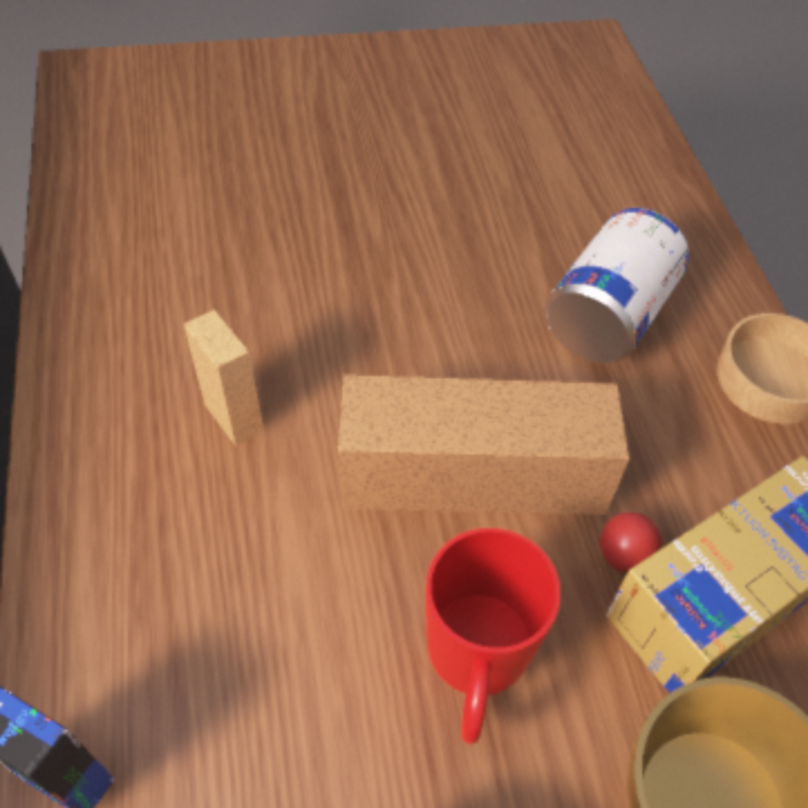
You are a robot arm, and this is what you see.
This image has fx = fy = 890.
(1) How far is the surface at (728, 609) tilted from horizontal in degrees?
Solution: approx. 0°
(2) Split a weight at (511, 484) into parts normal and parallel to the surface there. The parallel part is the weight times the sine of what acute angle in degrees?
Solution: approx. 90°
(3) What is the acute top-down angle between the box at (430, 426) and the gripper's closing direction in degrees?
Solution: approx. 2°
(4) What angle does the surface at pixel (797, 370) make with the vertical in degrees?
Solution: approx. 90°
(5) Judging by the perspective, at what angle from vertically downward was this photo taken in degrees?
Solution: approx. 36°
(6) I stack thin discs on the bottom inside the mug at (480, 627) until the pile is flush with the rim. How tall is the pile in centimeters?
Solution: approx. 7.6 cm
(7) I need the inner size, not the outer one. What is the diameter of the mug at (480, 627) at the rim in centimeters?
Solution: approx. 6.8 cm
